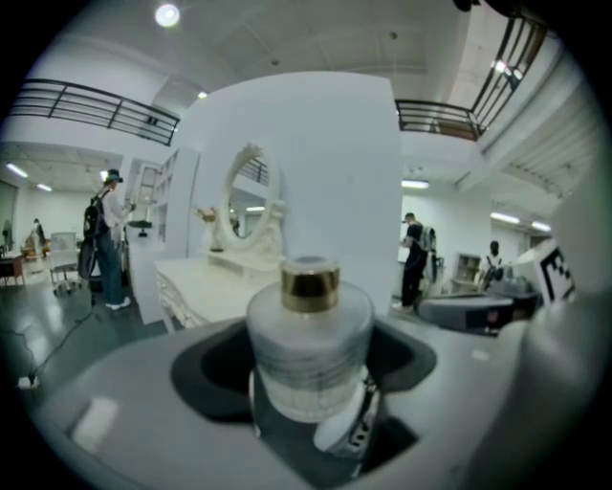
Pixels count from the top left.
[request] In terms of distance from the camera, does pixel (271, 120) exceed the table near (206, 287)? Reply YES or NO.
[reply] YES
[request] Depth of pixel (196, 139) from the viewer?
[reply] 140.0 cm
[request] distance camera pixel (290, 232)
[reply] 77.7 cm
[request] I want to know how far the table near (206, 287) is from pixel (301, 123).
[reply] 104.8 cm
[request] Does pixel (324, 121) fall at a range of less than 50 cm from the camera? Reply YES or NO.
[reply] NO
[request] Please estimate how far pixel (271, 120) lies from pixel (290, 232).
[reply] 87.0 cm
